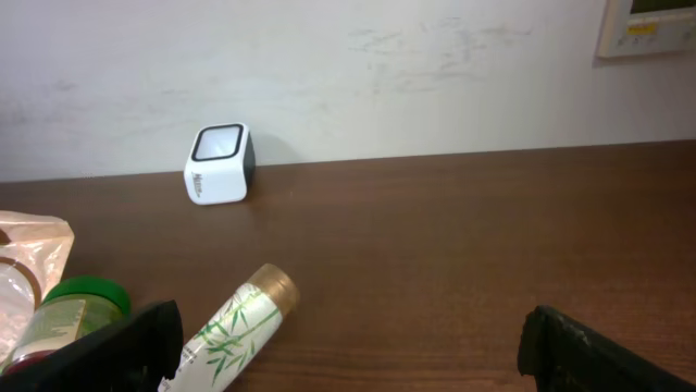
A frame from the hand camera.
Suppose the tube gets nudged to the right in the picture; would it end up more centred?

yes

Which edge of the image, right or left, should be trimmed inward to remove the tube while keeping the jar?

right

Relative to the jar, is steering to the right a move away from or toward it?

away from

